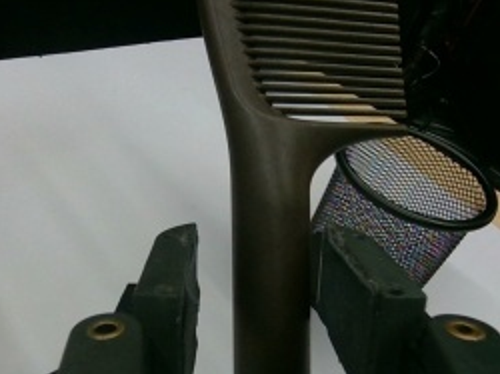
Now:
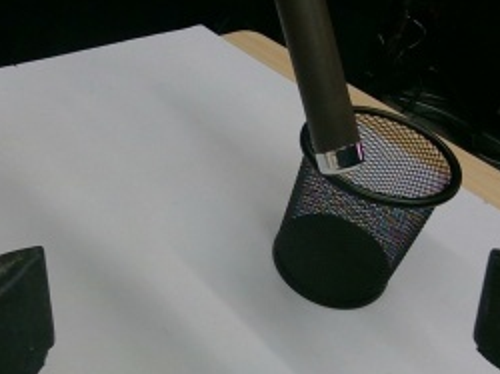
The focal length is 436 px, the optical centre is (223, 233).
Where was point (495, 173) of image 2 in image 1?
out of view
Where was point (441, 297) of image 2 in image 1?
hidden
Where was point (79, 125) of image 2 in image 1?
[101, 121]
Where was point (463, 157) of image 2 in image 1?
hidden
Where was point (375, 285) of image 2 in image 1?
hidden
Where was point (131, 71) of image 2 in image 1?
[155, 72]
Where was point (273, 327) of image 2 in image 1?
hidden
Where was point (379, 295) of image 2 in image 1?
hidden
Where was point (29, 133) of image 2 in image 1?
[50, 124]
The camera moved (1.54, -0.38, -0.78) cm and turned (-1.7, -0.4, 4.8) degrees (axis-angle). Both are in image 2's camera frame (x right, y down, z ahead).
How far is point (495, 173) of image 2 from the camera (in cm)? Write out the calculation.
In image 1: out of view, so can't triangulate
Depth by eye ≈ 44.8 cm
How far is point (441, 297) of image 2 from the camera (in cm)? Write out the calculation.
In image 1: hidden, so can't triangulate
Depth by eye ≈ 30.0 cm
